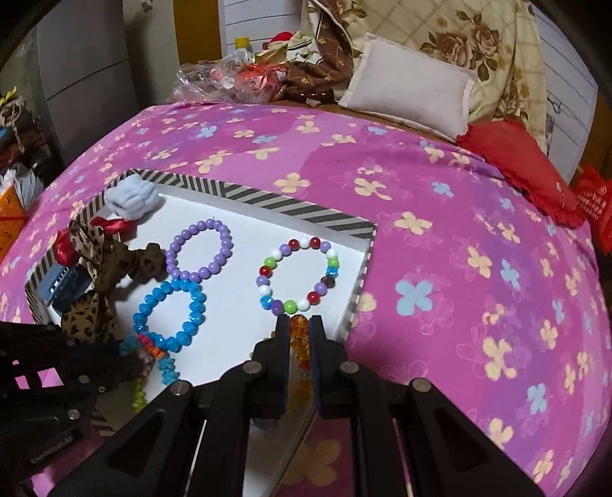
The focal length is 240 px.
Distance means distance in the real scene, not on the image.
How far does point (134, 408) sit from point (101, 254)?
5.86 inches

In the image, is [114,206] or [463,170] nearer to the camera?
[114,206]

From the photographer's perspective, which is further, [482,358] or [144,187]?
[144,187]

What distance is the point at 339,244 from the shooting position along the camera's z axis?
20.1 centimetres

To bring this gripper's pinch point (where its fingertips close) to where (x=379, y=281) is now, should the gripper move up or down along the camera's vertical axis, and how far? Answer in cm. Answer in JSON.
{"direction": "up", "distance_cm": 2.0}

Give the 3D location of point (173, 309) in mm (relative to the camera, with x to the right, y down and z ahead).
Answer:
(-98, 39, 168)

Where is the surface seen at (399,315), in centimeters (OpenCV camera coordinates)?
(8.1, 4.2, 16.6)

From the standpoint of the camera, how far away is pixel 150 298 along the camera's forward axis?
166mm

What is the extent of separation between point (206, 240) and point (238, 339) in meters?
0.104

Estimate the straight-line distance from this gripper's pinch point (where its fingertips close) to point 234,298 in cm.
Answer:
6.7

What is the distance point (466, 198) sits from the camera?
0.268 m

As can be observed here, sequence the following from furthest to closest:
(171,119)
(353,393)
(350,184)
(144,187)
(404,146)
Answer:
(171,119) → (404,146) → (350,184) → (144,187) → (353,393)

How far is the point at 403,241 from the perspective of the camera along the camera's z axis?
0.701 feet

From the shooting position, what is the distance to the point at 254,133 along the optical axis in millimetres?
385

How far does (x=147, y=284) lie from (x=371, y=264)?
20.3 centimetres

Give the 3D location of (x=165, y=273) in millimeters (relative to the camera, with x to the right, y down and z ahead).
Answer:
(-117, 11, 188)

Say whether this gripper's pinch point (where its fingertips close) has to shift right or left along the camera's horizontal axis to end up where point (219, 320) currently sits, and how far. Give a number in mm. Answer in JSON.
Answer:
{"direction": "left", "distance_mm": 57}

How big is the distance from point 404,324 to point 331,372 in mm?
109

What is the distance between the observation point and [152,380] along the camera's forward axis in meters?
0.132

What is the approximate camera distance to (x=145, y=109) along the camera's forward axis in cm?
56.1

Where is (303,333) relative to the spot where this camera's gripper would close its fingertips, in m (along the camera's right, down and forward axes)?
(0.004, 0.008, 0.012)

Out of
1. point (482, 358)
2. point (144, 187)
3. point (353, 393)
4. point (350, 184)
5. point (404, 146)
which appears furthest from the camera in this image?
point (404, 146)

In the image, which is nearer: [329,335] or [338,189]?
[329,335]

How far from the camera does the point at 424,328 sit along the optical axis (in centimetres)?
15.8

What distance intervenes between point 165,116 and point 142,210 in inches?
20.67

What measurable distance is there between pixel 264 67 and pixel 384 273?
86.7cm

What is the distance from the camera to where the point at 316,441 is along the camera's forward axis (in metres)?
0.113
